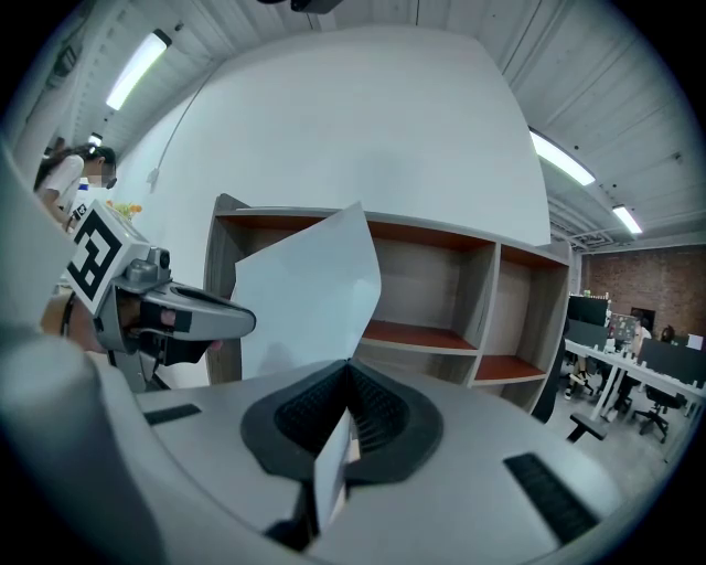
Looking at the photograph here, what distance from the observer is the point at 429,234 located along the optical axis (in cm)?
30.0

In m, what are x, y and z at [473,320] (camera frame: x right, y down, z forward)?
(0.249, 0.084, 0.293)

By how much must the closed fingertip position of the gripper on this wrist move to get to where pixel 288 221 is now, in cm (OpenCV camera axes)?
(-13.1, -18.0, 23.2)

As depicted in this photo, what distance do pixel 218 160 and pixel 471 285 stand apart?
96.2cm

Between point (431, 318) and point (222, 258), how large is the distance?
562 mm

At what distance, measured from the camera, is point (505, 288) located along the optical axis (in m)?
0.36

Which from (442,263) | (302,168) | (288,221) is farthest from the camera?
(302,168)

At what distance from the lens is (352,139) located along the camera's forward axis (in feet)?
1.35

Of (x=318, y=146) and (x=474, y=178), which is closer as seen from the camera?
(x=474, y=178)

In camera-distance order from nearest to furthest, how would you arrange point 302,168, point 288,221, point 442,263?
point 288,221
point 442,263
point 302,168

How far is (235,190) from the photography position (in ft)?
1.54

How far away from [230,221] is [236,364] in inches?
17.69

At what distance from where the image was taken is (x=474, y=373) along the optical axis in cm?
25.7

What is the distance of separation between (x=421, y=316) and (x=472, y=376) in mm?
182

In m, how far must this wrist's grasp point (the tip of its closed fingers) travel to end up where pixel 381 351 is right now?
0.34

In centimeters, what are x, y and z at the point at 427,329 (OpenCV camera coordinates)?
(18.3, 12.0, 37.5)

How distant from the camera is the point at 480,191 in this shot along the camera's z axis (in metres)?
0.37

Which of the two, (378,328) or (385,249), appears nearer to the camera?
(378,328)

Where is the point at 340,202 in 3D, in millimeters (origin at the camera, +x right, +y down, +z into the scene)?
(-31, -206, 421)

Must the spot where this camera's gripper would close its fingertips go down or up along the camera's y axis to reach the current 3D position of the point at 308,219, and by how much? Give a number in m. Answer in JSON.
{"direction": "up", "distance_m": 0.171}

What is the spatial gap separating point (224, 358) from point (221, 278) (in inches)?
9.68

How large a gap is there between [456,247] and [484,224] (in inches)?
5.43

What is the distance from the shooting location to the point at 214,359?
36.7 centimetres

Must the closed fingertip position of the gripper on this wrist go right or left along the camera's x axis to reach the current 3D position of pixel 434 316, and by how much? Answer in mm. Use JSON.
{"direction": "right", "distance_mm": 215}

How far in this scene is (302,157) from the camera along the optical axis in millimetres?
433

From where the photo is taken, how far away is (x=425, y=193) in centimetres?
39.0
